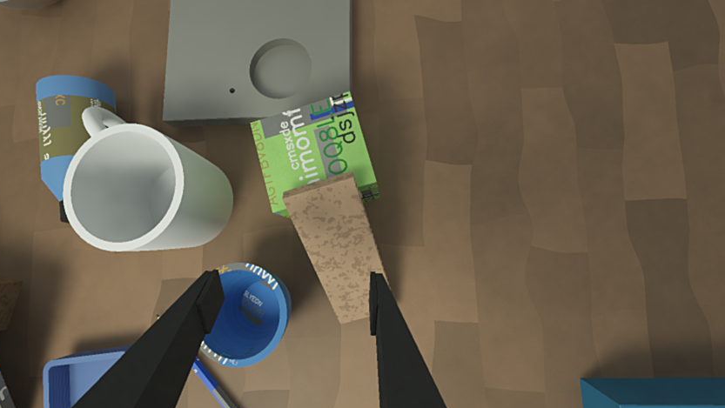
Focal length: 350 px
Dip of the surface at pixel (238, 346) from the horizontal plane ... 78°
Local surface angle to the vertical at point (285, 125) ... 90°
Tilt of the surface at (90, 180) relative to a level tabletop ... 89°
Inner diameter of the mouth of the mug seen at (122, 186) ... 6.6 cm
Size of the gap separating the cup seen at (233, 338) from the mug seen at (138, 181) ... 3.0 cm
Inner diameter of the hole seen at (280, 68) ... 4.8 cm
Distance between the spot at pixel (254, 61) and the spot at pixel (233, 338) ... 20.4 cm
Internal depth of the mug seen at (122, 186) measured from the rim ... 6.4 cm
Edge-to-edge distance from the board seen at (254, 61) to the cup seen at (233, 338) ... 11.0 cm
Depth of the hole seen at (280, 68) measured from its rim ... 0.9 cm
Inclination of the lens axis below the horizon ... 81°
